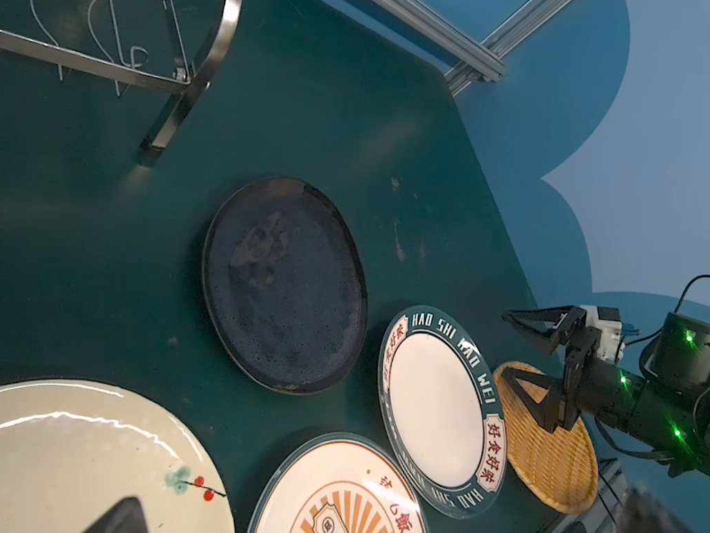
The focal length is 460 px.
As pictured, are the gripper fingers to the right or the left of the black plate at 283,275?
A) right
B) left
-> A
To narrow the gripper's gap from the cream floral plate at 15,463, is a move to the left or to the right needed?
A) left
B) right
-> A
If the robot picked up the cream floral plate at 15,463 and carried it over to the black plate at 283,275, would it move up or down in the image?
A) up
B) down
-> A
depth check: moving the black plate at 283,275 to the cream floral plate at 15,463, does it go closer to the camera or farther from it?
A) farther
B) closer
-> B
